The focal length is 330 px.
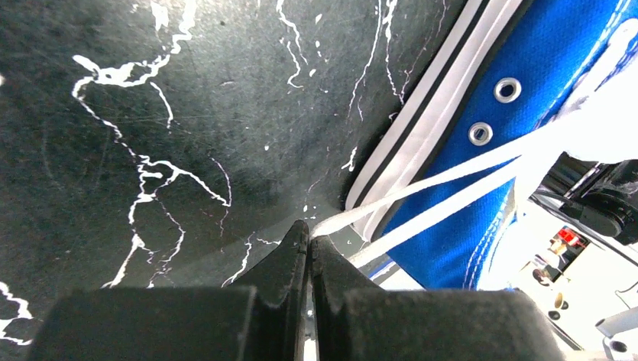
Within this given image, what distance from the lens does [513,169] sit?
0.125 m

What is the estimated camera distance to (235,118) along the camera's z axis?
0.098m

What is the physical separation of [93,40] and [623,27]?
152 millimetres

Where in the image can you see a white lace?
[477, 162]

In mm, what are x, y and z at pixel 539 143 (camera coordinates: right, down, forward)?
(80, -14, 121)

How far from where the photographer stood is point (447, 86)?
0.449ft

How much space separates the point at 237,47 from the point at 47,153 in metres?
0.050

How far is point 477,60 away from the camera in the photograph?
12.7 cm

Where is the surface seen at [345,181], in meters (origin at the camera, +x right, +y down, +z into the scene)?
(0.014, 0.001, 0.168)

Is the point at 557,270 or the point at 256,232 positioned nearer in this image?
the point at 256,232

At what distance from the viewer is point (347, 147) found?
0.148 m

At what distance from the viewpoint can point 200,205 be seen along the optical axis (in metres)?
0.113

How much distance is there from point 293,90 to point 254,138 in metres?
0.020

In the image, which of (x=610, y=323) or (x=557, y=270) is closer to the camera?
(x=610, y=323)

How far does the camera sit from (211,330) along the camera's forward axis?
0.104ft

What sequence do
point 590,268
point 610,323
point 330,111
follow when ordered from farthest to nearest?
point 590,268 → point 610,323 → point 330,111

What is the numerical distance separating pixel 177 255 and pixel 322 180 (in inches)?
2.72

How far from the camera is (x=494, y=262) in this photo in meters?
0.146
